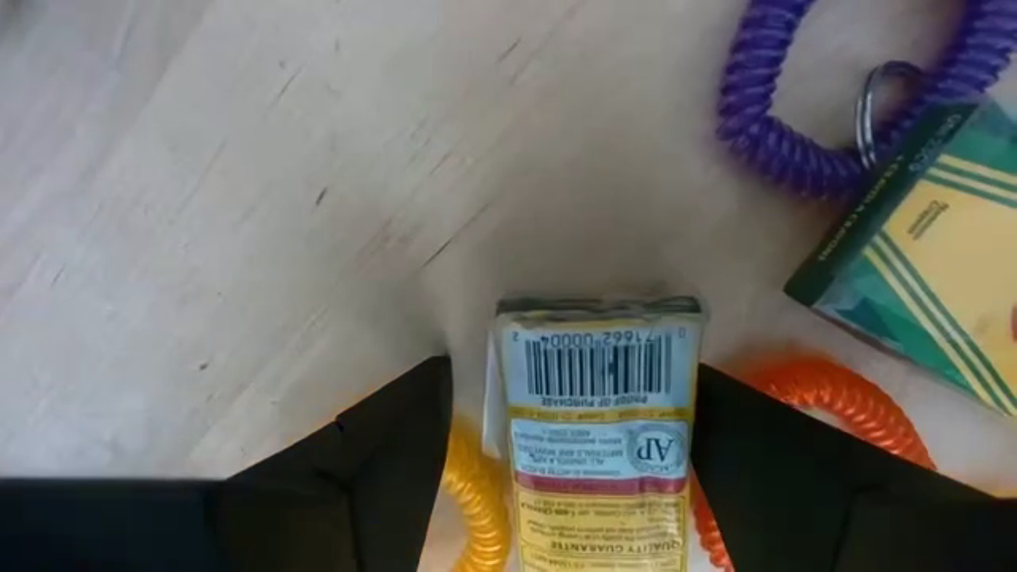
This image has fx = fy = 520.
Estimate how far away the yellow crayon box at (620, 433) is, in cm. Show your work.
Real span: about 3.2 cm
Opposite edges: (506, 433), (692, 433)
Span in pixels = 692 - 506 = 186 px
Distance from the camera = focal length * real span / span in pixels = 520 * 3.2 / 186 = 8.9 cm
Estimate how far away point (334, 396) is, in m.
0.098
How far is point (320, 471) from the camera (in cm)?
6.1
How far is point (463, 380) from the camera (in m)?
0.097
